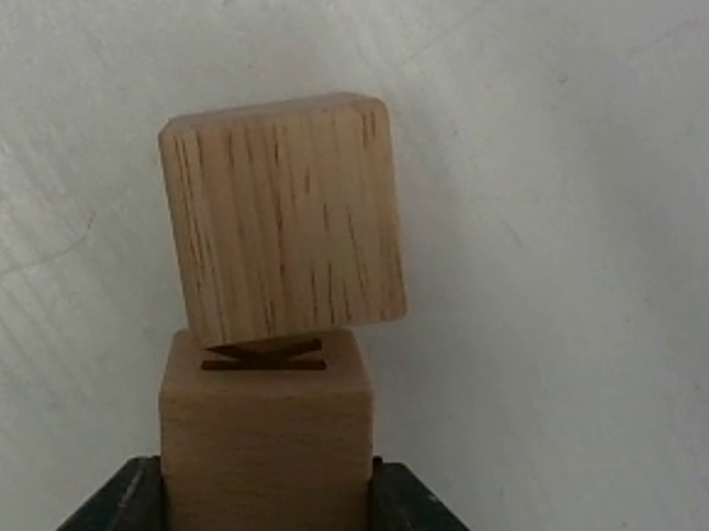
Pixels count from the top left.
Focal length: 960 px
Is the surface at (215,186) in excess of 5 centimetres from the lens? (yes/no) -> yes
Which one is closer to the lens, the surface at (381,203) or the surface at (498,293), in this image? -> the surface at (381,203)
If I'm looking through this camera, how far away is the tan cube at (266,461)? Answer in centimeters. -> 13.2 centimetres
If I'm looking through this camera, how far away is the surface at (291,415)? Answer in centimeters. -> 13.1 centimetres
